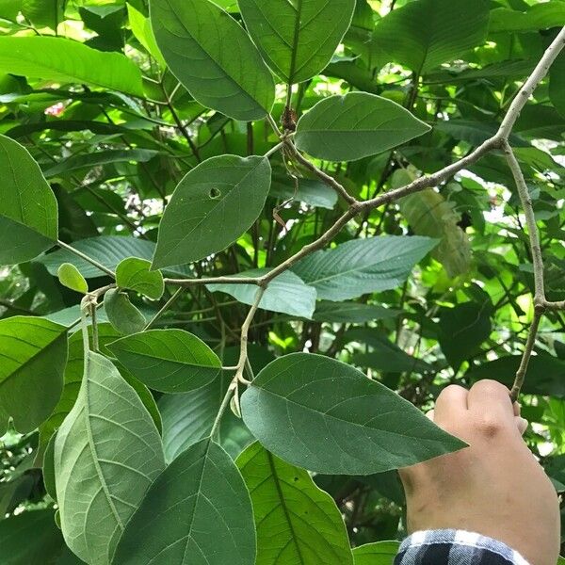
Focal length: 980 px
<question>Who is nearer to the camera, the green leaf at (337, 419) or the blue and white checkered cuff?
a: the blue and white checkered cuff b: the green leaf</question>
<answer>b</answer>
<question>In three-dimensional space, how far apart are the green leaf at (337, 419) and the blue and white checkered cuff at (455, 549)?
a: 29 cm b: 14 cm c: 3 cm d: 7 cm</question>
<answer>b</answer>
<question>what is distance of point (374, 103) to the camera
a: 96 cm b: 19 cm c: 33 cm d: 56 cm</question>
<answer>d</answer>
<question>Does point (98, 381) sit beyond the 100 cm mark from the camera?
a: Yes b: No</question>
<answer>b</answer>
